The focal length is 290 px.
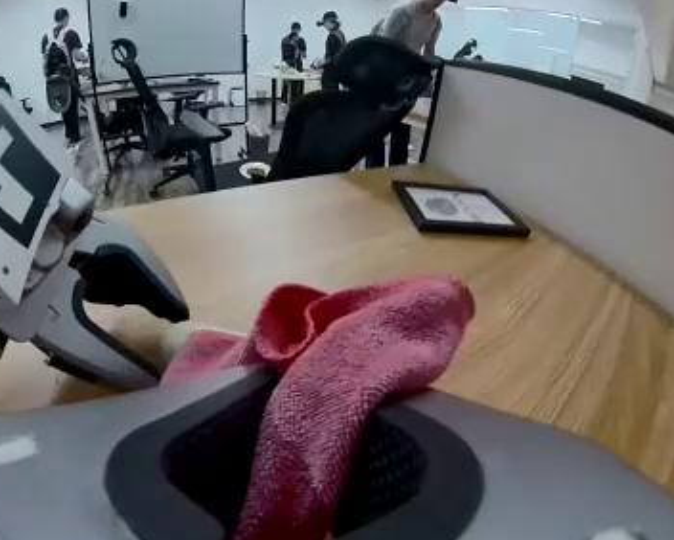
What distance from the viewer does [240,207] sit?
0.414 metres

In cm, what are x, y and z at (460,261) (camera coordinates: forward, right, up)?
(37.4, 16.4, 0.9)

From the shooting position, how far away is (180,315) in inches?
8.88

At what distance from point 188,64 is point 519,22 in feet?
16.638

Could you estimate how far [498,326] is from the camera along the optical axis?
0.963 ft

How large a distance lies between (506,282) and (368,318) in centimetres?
33.0

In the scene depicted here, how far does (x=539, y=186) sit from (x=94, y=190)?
2.813m

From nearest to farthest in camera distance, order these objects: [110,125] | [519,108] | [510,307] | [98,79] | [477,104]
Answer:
[510,307], [519,108], [477,104], [98,79], [110,125]

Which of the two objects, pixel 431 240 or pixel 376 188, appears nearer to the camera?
pixel 431 240

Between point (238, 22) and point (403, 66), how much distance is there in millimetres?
2102

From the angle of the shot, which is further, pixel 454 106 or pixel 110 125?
pixel 110 125

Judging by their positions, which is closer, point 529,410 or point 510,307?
point 529,410

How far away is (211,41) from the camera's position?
169.4 cm

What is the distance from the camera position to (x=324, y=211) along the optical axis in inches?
17.00

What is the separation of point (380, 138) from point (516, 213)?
0.579m

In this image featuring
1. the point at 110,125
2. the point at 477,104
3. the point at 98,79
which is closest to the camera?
the point at 477,104

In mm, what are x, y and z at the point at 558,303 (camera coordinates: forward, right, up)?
(330, 282, -50)

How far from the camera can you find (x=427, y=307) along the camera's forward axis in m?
0.100

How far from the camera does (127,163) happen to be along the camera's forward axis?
2.333 meters

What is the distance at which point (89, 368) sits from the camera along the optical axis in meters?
0.130

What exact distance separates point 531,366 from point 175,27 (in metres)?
2.639

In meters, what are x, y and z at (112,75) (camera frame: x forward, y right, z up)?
(1.457, -1.660, 1.407)

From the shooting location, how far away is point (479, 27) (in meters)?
3.819
